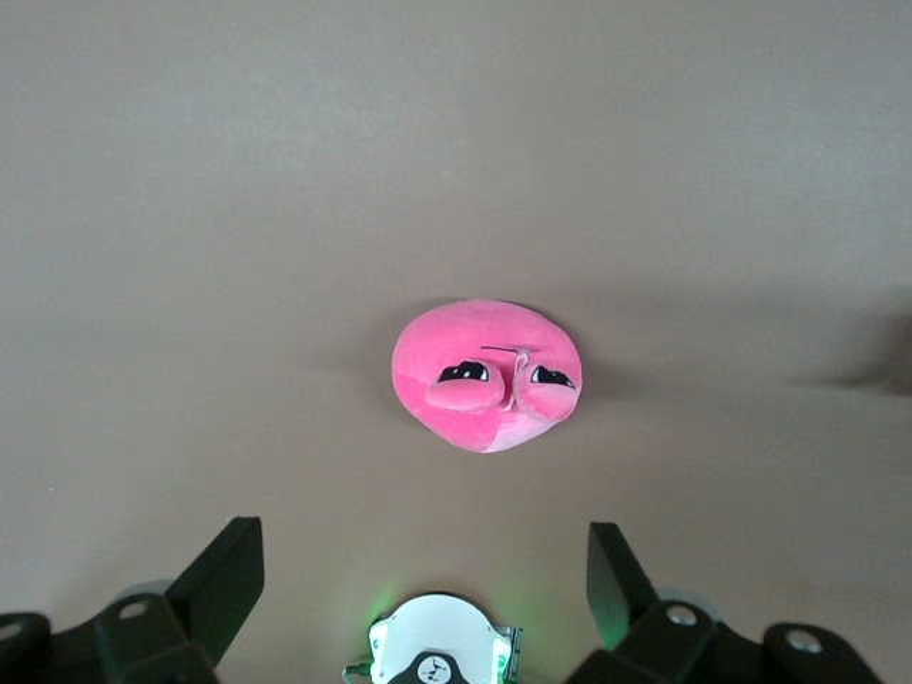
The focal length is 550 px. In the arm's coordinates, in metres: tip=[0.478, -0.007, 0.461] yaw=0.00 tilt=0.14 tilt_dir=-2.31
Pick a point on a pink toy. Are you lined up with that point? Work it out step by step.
Pink toy: at (486, 371)
Where the gripper would land: (484, 346)
Offset right in the picture ≈ 0.004 m
Offset up in the picture ≈ -0.012 m
Picture right, in the arm's axes = (cos(yaw), sin(yaw)) = (cos(0.00), sin(0.00)) = (1.000, 0.000)
Picture up, in the arm's axes = (-sin(yaw), cos(yaw)) = (0.000, 1.000)
Move = offset right × picture right + offset up × picture up = 0.004 × (1.000, 0.000) + (-0.012) × (0.000, 1.000) = (0.004, -0.012) m
Target = tip + move = (0.478, -0.007) + (0.004, -0.012) = (0.482, -0.019) m
Distance to move = √(0.004² + (-0.012)²) = 0.013 m
Lined up (within 0.02 m)? 0.013 < 0.02, so yes
